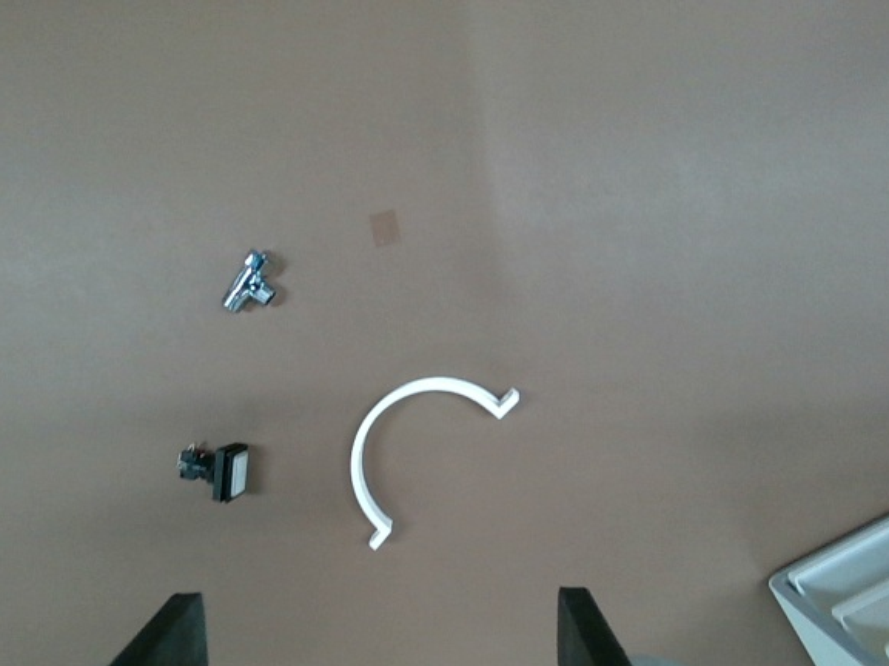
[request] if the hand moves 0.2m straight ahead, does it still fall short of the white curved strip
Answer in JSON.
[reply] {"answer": true}
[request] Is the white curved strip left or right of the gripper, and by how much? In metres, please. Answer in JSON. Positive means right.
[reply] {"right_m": 0.059}
